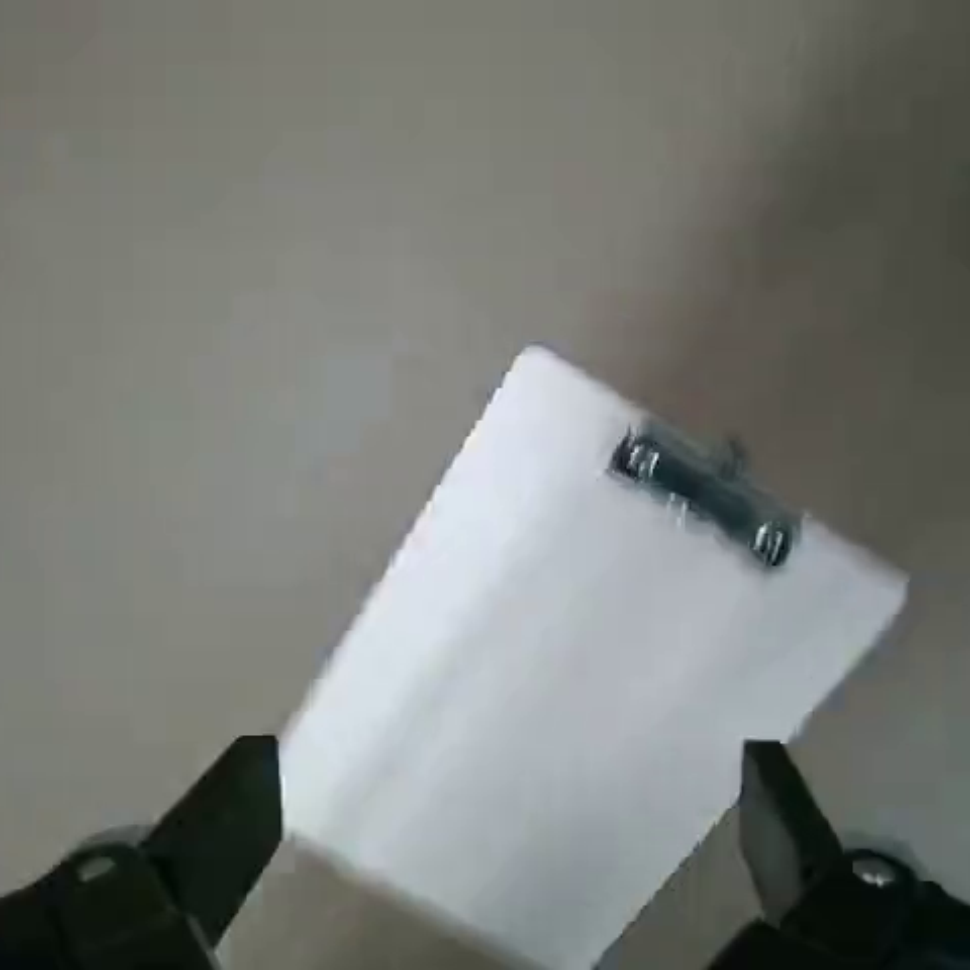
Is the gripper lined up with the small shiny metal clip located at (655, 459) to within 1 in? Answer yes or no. No
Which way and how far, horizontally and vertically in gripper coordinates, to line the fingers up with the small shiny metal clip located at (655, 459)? Move 51 mm right and 40 mm up.
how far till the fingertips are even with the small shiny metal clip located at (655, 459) About 224 mm along the axis.
